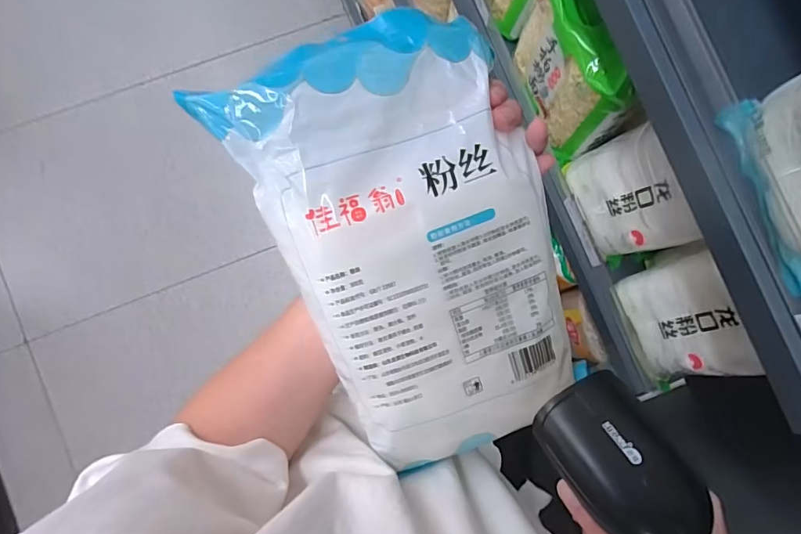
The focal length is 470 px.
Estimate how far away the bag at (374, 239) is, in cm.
28.7
